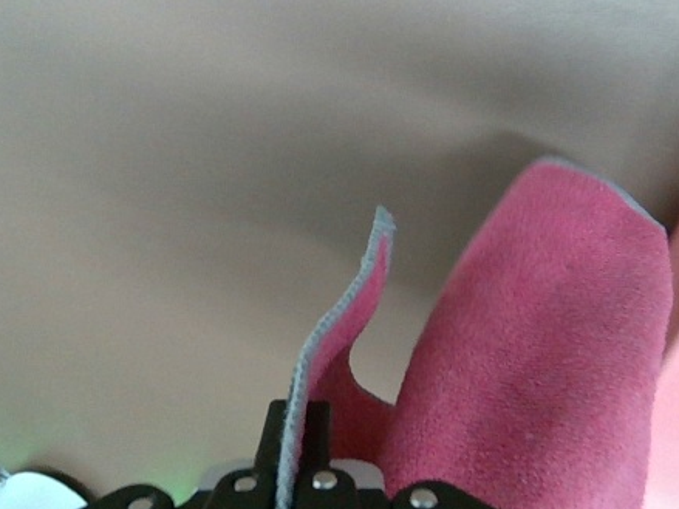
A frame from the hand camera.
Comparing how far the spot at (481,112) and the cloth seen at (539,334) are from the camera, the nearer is the cloth seen at (539,334).
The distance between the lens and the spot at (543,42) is 32.4 cm.
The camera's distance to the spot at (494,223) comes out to 26.5 cm.
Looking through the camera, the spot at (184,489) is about 57.3 cm away.
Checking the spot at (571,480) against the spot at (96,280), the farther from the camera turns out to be the spot at (96,280).
